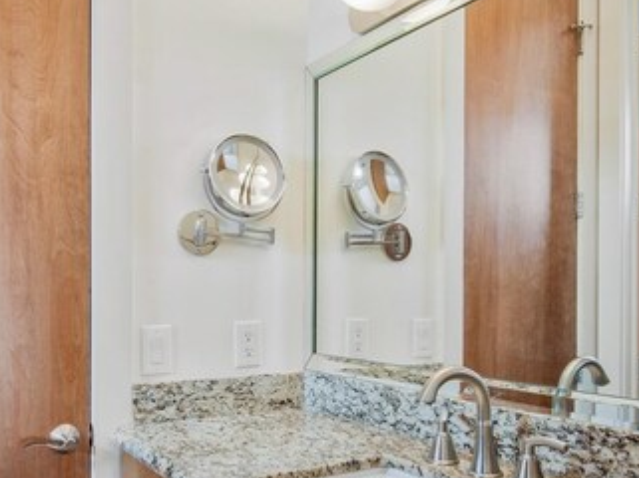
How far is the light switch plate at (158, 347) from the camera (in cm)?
169.9
